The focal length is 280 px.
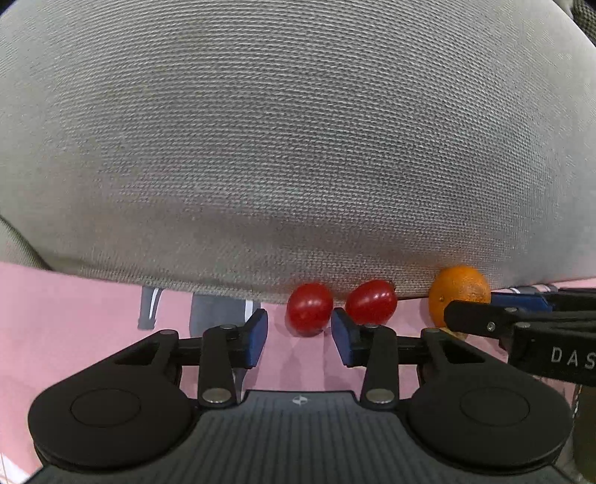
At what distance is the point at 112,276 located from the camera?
157 millimetres

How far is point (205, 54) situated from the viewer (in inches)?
3.75

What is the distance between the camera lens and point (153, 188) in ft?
0.421

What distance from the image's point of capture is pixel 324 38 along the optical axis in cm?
9.5

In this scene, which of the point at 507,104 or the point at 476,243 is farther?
the point at 476,243

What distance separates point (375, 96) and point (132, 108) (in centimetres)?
11.5

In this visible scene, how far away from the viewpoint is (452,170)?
0.431 ft

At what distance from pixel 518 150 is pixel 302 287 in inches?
6.33

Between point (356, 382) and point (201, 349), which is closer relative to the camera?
point (201, 349)

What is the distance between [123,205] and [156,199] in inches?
0.94

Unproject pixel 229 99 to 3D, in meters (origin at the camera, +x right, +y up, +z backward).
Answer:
(-0.032, 0.066, -0.108)

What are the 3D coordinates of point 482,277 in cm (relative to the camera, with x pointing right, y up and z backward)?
(12.0, -1.9, -15.5)

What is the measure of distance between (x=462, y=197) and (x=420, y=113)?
0.057 metres

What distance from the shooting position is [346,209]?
0.466 feet

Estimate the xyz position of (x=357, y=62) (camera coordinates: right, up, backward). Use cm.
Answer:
(2.5, 8.2, -10.2)

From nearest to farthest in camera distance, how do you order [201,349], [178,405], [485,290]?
[178,405], [201,349], [485,290]

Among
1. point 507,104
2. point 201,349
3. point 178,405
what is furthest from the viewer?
point 507,104

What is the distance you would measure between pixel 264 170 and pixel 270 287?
0.249 ft

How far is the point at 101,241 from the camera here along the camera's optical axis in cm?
14.7

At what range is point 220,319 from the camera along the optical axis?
0.505 ft

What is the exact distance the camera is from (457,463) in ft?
0.117
